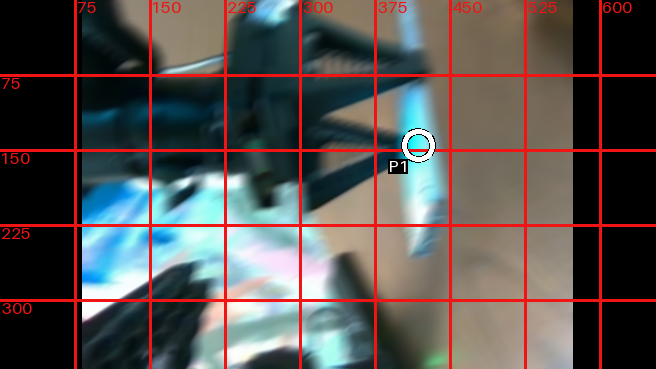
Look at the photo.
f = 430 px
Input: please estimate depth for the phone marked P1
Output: 210 millimetres
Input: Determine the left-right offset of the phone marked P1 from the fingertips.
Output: right 16 millimetres
